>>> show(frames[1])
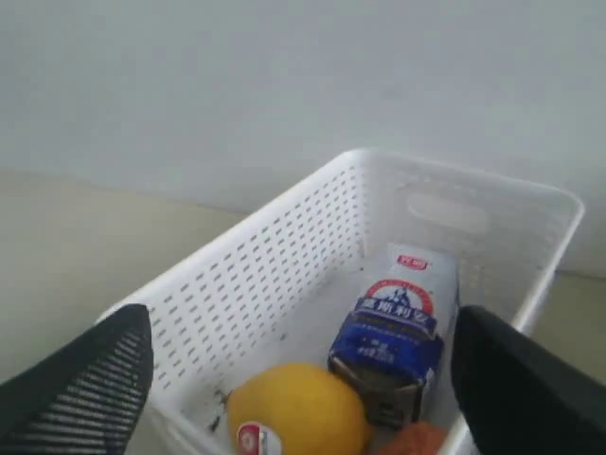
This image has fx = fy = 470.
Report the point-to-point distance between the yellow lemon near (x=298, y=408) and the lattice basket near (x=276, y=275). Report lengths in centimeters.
10 cm
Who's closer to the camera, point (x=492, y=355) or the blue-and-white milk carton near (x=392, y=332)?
Point (x=492, y=355)
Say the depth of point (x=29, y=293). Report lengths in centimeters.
36 cm
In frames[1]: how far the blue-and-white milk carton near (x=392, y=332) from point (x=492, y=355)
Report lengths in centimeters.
13 cm
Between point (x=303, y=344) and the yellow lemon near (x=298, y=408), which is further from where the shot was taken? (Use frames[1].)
Point (x=303, y=344)
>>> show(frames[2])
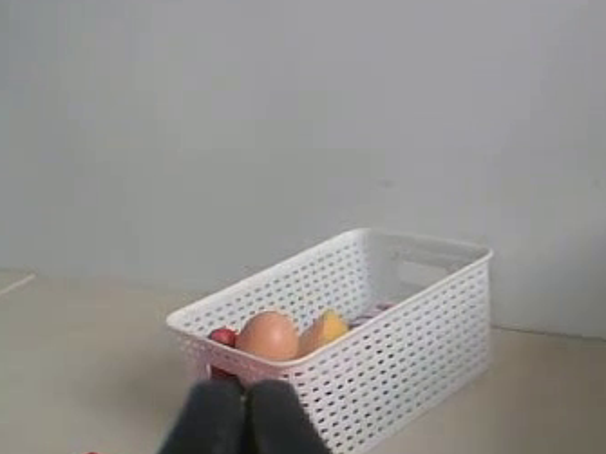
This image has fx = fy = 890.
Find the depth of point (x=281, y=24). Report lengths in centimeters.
79 cm
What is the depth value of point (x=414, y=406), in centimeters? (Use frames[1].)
22 cm
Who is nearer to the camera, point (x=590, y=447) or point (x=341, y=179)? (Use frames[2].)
Point (x=590, y=447)
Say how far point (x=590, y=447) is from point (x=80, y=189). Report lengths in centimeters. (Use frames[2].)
64 cm
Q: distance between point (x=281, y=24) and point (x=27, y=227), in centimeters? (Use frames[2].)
48 cm
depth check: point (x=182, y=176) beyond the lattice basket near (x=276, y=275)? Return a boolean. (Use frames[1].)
True
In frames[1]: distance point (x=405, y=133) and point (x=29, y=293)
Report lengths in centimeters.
31 cm
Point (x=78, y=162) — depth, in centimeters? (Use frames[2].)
100 cm
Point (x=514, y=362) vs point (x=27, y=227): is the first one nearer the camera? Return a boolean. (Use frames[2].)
True
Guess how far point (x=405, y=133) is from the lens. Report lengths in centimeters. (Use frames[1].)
32 cm
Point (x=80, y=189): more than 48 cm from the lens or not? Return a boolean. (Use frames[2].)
True
